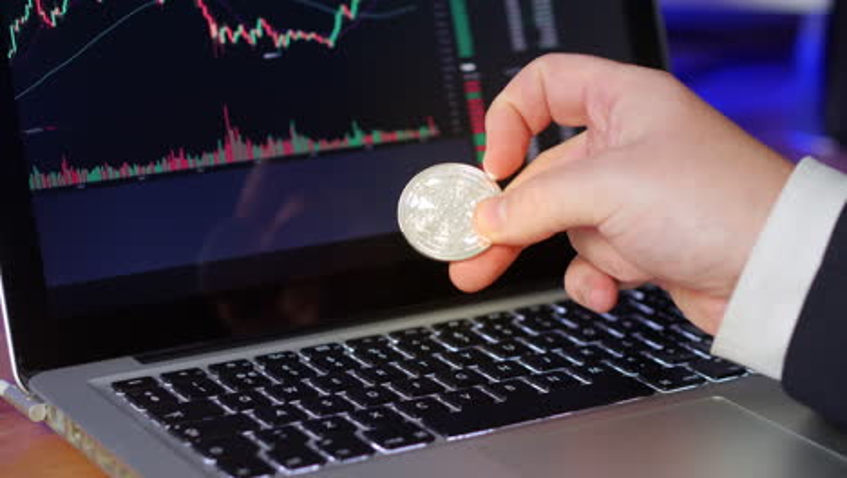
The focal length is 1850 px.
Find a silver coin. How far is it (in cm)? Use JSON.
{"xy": [446, 210], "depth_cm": 72.0}
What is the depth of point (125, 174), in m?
0.766
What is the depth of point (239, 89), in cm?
79.4
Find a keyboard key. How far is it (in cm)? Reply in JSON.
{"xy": [534, 406], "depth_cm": 70.0}
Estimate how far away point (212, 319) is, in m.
0.781
